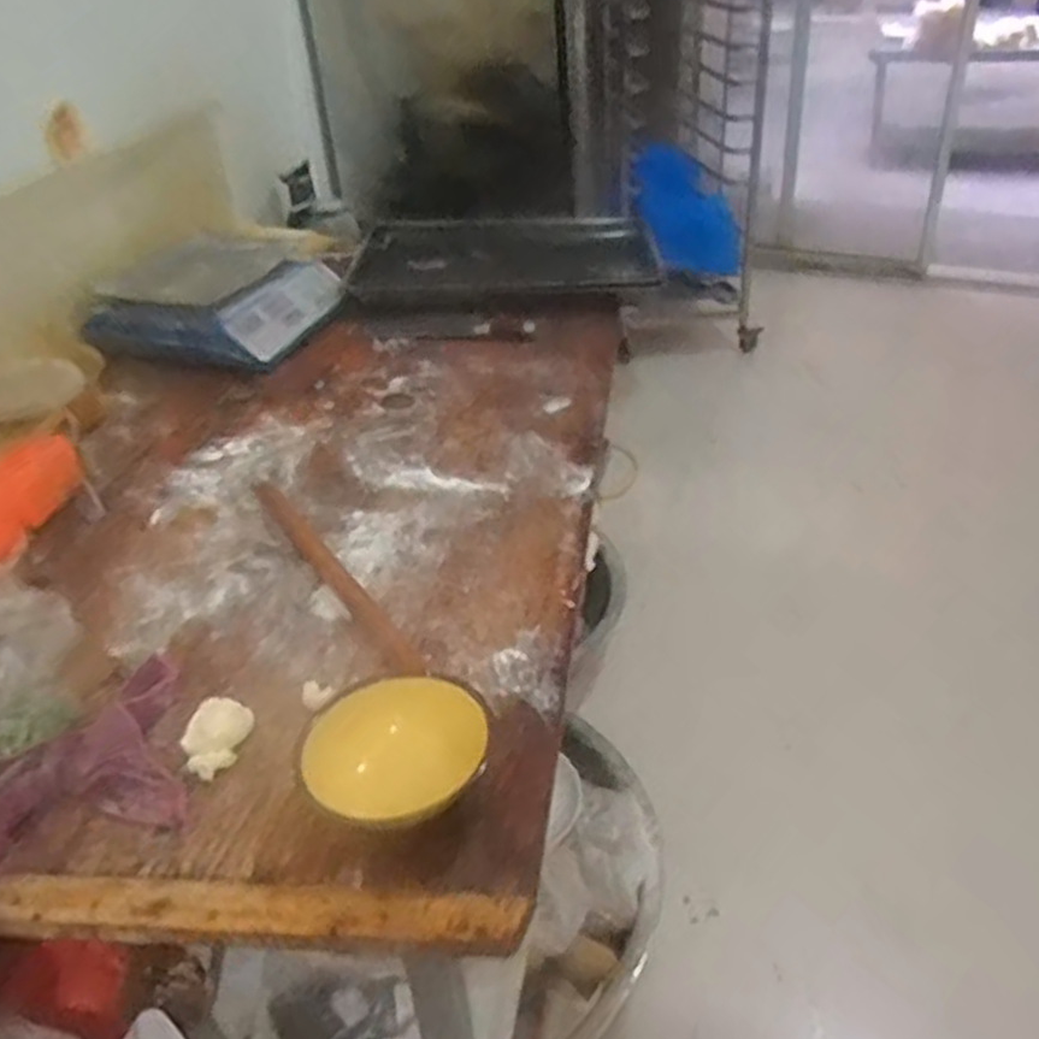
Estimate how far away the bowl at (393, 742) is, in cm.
73.8
